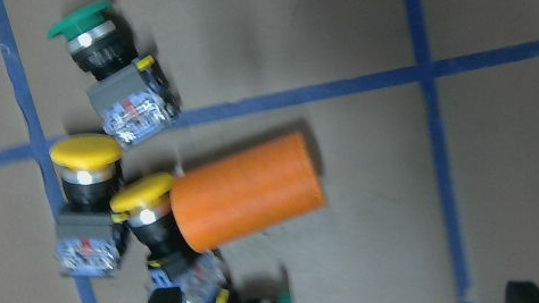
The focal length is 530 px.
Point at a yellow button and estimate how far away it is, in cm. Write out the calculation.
Position in the image: (86, 151)
Endpoints: (86, 134), (86, 169)
Size in pixels = 169 - 134 = 35 px
Real size: about 2.0 cm
Depth = focal length * real size / size in pixels = 530 * 2.0 / 35 = 30.3 cm
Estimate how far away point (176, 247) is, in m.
0.302
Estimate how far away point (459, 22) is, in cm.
29.5
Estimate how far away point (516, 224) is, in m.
0.319
